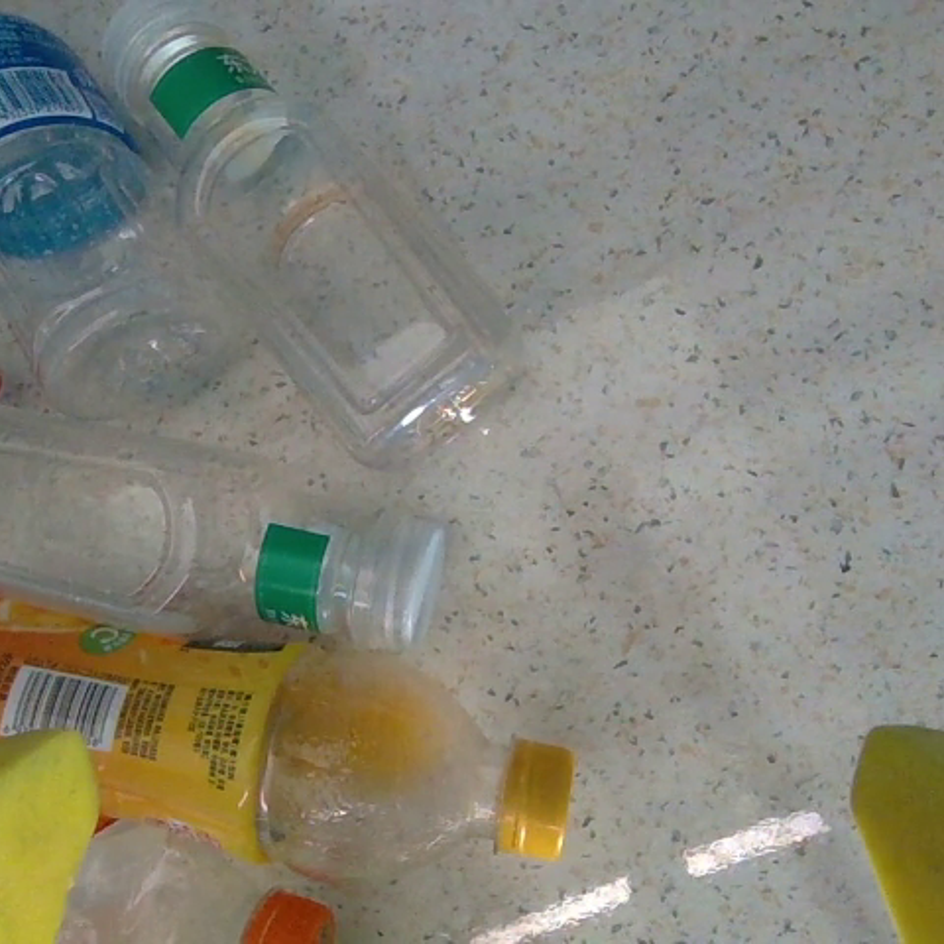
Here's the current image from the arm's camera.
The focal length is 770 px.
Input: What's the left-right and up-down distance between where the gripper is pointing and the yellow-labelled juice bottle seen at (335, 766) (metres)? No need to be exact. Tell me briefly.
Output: Approximately 0.03 metres to the left and 0.08 metres down.
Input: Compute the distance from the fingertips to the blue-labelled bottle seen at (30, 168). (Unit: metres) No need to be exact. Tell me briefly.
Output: approx 0.22 metres
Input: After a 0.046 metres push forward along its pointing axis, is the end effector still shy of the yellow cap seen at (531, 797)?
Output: yes
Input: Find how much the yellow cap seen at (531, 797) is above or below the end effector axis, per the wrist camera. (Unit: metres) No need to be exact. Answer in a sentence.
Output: Moving 0.10 metres down aligns it.
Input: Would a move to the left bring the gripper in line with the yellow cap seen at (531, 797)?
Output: no
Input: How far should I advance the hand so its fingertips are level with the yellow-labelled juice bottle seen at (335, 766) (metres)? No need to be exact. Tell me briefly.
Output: Estimated 0.08 metres.
